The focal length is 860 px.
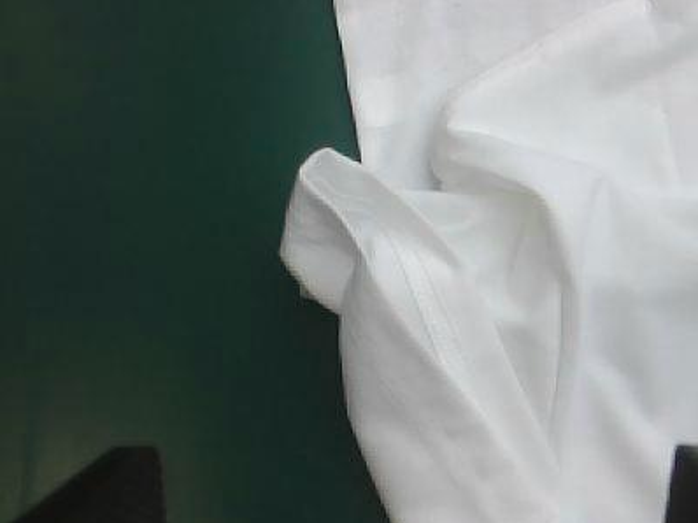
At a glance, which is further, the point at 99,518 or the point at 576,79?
the point at 576,79

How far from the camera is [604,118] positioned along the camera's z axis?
1.094 feet

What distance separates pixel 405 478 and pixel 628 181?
0.464 ft

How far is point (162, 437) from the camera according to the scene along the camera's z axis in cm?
33.3

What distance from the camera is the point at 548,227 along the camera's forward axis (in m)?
0.330

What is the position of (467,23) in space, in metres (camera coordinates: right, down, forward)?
(0.047, -0.094, 0.342)

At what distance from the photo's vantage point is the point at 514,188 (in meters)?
0.332

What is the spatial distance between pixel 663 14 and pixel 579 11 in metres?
0.033

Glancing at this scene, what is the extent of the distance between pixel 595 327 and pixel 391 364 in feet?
0.259

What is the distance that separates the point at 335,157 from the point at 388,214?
0.030 m

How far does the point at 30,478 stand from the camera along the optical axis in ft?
1.099

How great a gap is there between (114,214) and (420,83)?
0.129 m

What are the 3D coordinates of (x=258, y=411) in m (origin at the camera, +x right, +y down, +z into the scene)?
(-0.034, 0.057, 0.331)

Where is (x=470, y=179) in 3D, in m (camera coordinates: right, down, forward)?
(0.047, -0.032, 0.334)

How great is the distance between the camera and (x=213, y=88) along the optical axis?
1.145 feet

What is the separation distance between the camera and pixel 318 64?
1.137 ft

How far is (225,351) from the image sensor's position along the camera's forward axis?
33.5cm

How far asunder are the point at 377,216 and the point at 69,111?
0.422ft

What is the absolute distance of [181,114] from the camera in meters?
0.349
